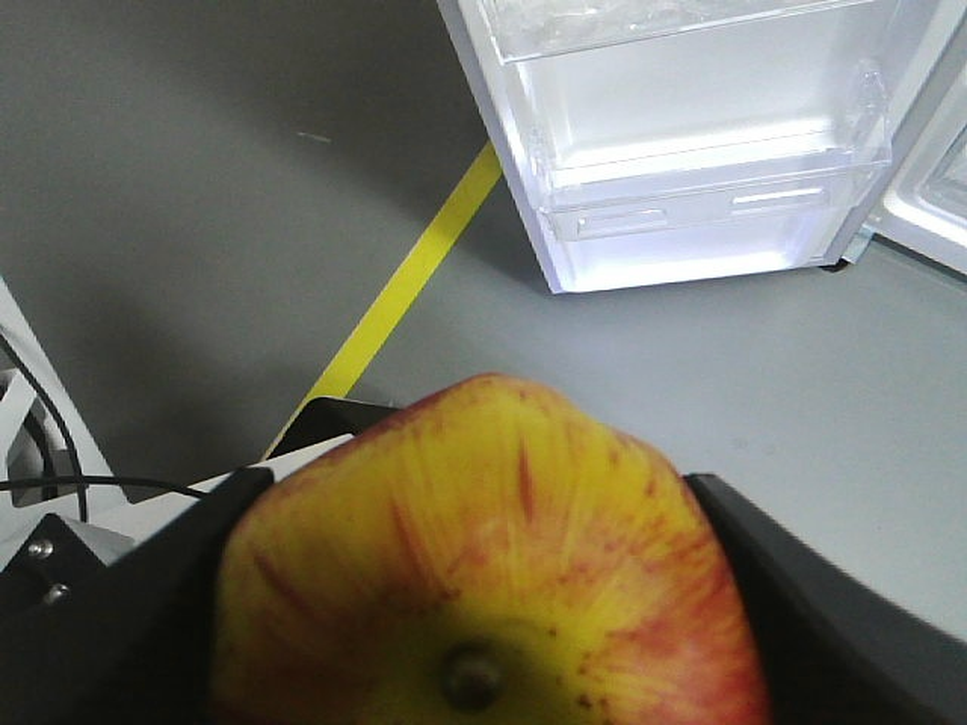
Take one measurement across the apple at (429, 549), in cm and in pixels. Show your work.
Real size ≈ 6.3 cm
Edges: (225, 549), (721, 549)
Size in pixels = 721 − 225 = 496 px
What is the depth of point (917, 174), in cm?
82.6
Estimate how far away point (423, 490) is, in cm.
8.9
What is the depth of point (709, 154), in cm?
64.3
